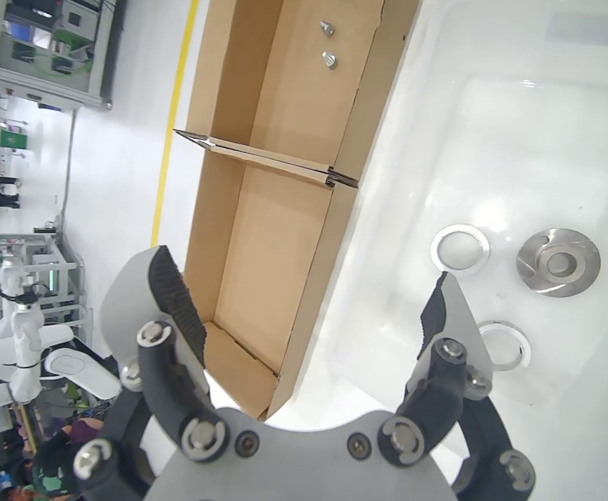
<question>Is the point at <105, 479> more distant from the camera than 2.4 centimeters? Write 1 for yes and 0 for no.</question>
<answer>1</answer>
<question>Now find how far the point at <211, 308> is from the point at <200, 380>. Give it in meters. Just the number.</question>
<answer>0.423</answer>
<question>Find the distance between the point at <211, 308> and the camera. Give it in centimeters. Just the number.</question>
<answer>47.5</answer>
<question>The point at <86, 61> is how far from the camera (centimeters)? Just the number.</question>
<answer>220.6</answer>
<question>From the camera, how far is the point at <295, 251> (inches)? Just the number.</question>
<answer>14.4</answer>
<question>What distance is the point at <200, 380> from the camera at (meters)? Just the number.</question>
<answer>0.080</answer>
